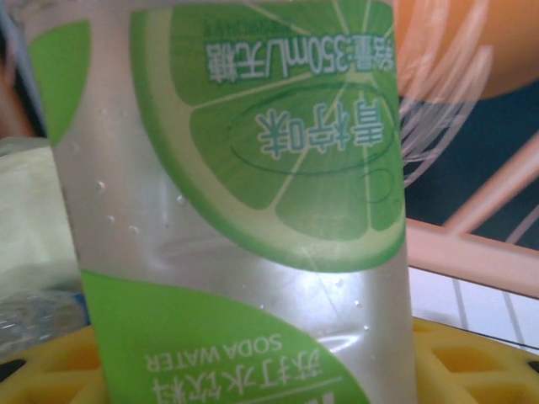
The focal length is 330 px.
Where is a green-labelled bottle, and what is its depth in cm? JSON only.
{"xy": [244, 210], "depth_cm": 5.0}
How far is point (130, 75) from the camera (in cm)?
4.7
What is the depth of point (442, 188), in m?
0.475
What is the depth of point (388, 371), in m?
0.056
